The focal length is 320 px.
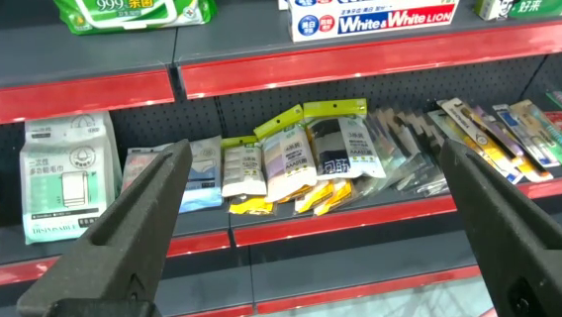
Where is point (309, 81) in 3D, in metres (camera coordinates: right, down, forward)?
(0.035, -0.096, 0.411)

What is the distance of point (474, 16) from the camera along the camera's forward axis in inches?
17.04

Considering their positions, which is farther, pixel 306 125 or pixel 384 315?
pixel 384 315

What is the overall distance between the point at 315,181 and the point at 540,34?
0.433 meters

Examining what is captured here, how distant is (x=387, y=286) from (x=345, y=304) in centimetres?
18.8

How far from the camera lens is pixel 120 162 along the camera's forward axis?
0.820 metres

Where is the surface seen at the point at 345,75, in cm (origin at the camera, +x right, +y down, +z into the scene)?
(8.1, -10.4, 41.1)

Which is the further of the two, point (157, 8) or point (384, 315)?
point (384, 315)

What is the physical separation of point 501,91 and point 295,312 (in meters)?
0.941

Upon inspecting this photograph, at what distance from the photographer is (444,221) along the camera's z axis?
108.5cm

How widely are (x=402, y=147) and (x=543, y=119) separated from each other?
442 millimetres

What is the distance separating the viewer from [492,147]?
0.780 metres

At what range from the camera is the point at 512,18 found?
0.424 m

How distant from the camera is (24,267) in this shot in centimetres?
69.1

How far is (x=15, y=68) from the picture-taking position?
0.402m

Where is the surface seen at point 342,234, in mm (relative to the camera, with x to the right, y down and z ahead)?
(204, 252, 1082)

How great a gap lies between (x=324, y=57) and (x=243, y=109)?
43.3cm

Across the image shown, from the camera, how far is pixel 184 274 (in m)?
1.029

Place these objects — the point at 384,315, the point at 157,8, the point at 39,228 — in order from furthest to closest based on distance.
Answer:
1. the point at 384,315
2. the point at 39,228
3. the point at 157,8

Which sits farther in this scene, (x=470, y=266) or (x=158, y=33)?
(x=470, y=266)

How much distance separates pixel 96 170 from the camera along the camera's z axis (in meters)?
0.710

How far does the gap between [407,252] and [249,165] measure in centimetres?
61.2

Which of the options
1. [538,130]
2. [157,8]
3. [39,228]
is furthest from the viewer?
[538,130]
